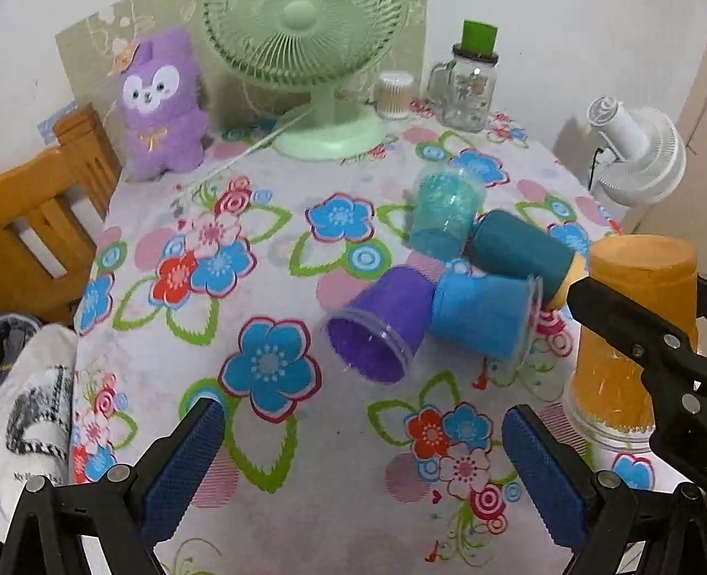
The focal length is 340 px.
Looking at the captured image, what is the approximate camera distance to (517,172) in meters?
0.438

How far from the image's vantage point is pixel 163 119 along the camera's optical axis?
0.374m

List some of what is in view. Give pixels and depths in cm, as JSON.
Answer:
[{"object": "small swab pot", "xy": [394, 95], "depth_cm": 48.4}, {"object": "green fan", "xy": [303, 40], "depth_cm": 27.0}, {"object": "white fan", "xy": [636, 156], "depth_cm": 55.2}, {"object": "purple plush", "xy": [161, 106], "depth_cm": 36.3}, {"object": "floral tablecloth", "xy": [258, 262], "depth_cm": 33.8}]

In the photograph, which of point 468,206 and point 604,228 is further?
point 604,228

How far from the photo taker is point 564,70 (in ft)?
1.857

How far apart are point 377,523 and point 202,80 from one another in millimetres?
607

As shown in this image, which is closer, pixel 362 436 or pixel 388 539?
pixel 388 539

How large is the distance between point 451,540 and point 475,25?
60.4 centimetres

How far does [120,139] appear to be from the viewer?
17.52 inches

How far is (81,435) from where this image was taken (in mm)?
223

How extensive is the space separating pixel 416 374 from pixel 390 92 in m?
0.438

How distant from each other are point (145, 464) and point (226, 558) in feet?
0.623

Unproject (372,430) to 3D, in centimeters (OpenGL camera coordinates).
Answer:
(1.4, -10.8, -24.1)

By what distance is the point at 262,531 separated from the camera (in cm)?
19.3

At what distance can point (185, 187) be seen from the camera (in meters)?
0.421

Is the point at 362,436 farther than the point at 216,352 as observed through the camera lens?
No

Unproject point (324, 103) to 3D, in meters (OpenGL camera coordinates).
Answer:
(-0.041, 0.261, -0.432)

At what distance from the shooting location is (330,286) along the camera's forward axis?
1.046ft
